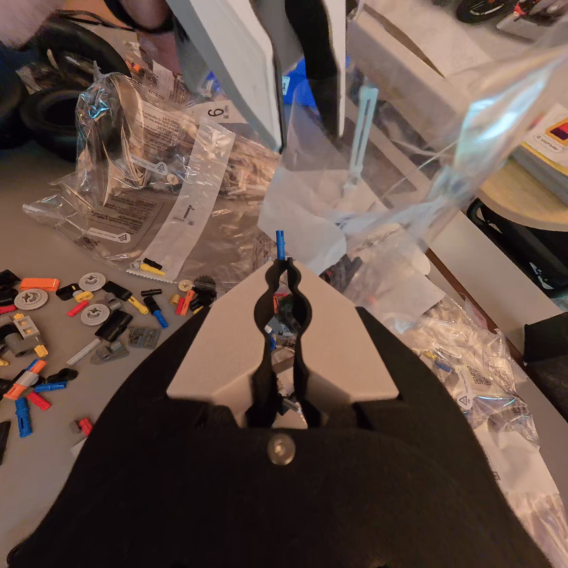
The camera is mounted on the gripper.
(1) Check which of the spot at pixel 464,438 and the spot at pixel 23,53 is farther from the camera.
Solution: the spot at pixel 23,53
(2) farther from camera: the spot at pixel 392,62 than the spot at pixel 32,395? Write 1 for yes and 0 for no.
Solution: 1
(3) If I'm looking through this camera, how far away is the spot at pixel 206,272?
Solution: 239 millimetres
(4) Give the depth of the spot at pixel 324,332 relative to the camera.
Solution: 83 millimetres
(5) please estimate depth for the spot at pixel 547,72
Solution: 140 millimetres
